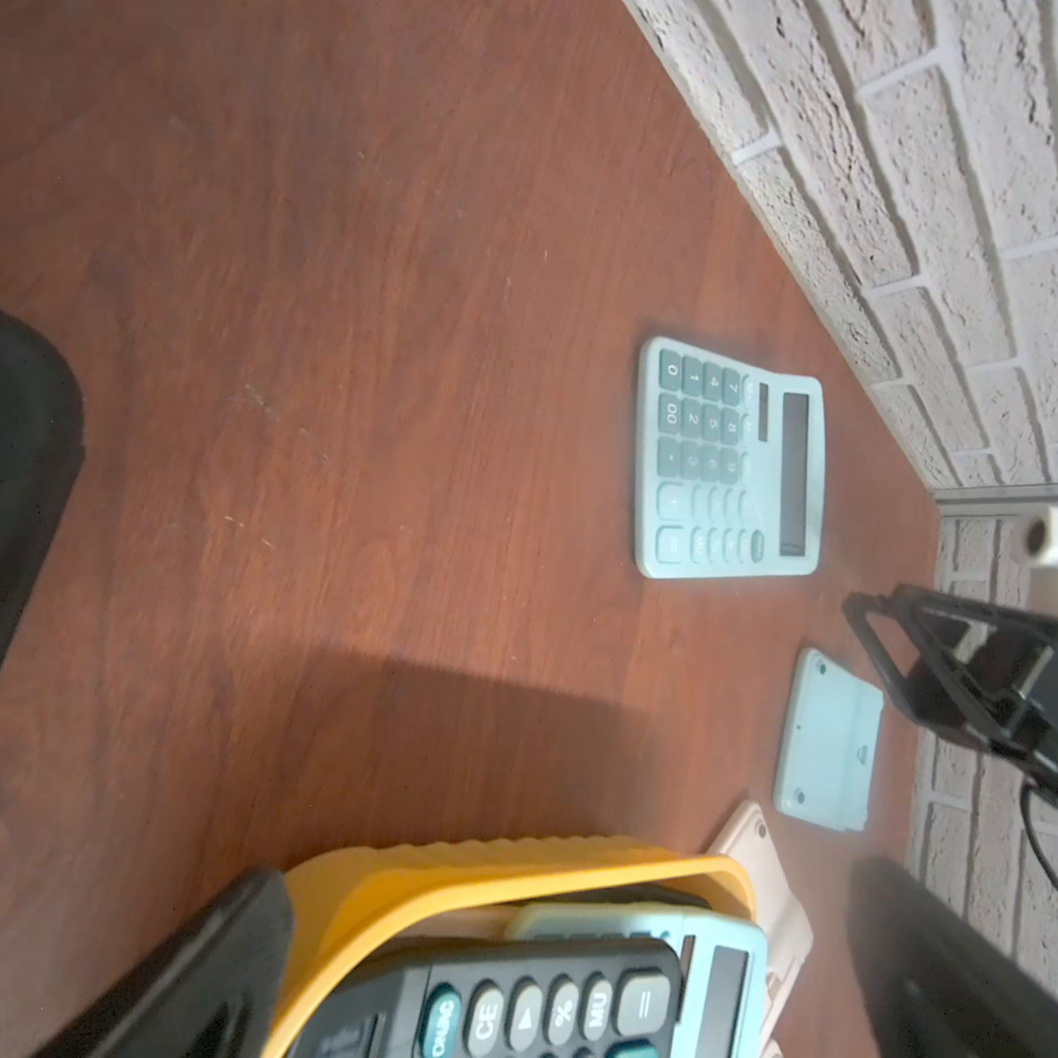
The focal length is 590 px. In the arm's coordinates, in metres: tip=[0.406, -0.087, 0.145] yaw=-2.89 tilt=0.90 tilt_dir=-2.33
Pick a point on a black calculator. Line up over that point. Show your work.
Black calculator: pixel (442, 997)
Where the gripper would land: (259, 703)
Error right in the picture ≈ 0.025 m
Error up in the picture ≈ -0.071 m
Picture right, in the arm's axes = (cos(yaw), sin(yaw)) = (cos(-2.89), sin(-2.89)) = (-0.969, -0.249)
Picture up, in the arm's axes = (-sin(yaw), cos(yaw)) = (0.249, -0.969)
Move = error right * picture right + error up * picture up = 0.025 * (-0.969, -0.249) + (-0.071) * (0.249, -0.969) = (-0.042, 0.063) m
New position = tip + move = (0.406, -0.087) + (-0.042, 0.063) = (0.364, -0.024) m
Distance to move = sqrt((-0.042)^2 + 0.063^2) = 0.076 m
Lined up already (within 0.02 m)? 0.076 >= 0.02, so no
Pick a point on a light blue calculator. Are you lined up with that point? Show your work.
Light blue calculator: pixel (718, 945)
Where the gripper would land: (259, 703)
Error right in the picture ≈ 0.144 m
Error up in the picture ≈ -0.107 m
Picture right, in the arm's axes = (cos(yaw), sin(yaw)) = (cos(-2.89), sin(-2.89)) = (-0.969, -0.249)
Picture up, in the arm's axes = (-sin(yaw), cos(yaw)) = (0.249, -0.969)
Move = error right * picture right + error up * picture up = 0.144 * (-0.969, -0.249) + (-0.107) * (0.249, -0.969) = (-0.166, 0.068) m
New position = tip + move = (0.406, -0.087) + (-0.166, 0.068) = (0.240, -0.019) m
Distance to move = sqrt((-0.166)^2 + 0.068^2) = 0.179 m
Lined up (within 0.02 m)? 0.179 >= 0.02, so no
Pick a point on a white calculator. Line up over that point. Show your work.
White calculator: pixel (730, 453)
Where the gripper would land: (259, 703)
Error right in the picture ≈ 0.255 m
Error up in the picture ≈ 0.090 m
Picture right, in the arm's axes = (cos(yaw), sin(yaw)) = (cos(-2.89), sin(-2.89)) = (-0.969, -0.249)
Picture up, in the arm's axes = (-sin(yaw), cos(yaw)) = (0.249, -0.969)
Move = error right * picture right + error up * picture up = 0.255 * (-0.969, -0.249) + 0.090 * (0.249, -0.969) = (-0.225, -0.151) m
New position = tip + move = (0.406, -0.087) + (-0.225, -0.151) = (0.181, -0.238) m
Distance to move = sqrt((-0.225)^2 + (-0.151)^2) = 0.271 m
Lined up already (within 0.02 m)? 0.271 >= 0.02, so no
